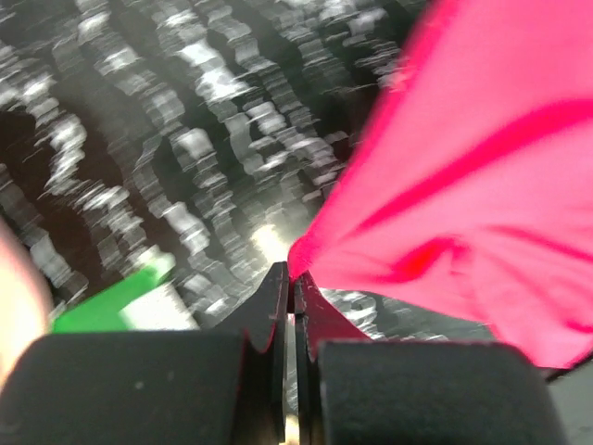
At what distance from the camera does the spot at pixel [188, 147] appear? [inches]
13.6 in from the camera.
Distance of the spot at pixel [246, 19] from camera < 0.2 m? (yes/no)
no
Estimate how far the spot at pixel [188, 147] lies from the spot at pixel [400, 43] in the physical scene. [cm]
It's about 21.7 cm.
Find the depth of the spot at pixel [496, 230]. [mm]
288 mm, roughly.
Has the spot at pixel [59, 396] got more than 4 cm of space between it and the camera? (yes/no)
no
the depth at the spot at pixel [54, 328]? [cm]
Roughly 37.8 cm.
